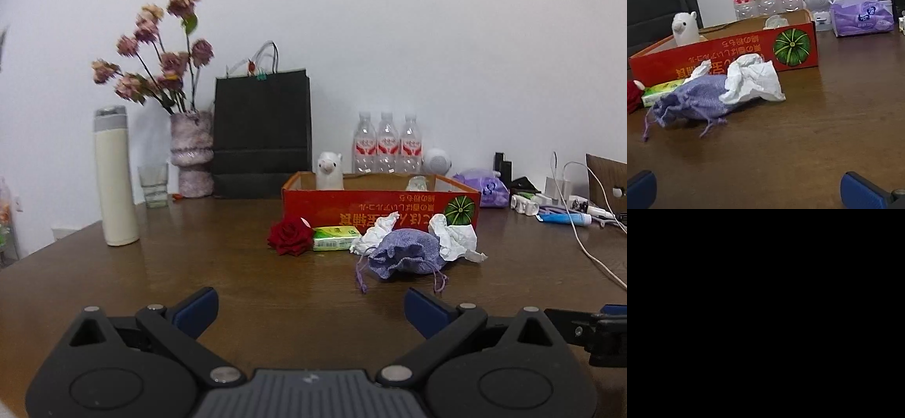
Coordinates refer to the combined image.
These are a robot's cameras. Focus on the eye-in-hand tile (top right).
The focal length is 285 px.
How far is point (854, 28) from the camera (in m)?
0.565
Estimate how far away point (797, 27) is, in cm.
40.6
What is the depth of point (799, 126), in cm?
27.4
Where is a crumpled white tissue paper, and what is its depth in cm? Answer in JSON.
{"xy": [755, 80], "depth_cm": 33.9}
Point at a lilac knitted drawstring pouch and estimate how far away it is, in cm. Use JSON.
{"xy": [695, 105], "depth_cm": 31.1}
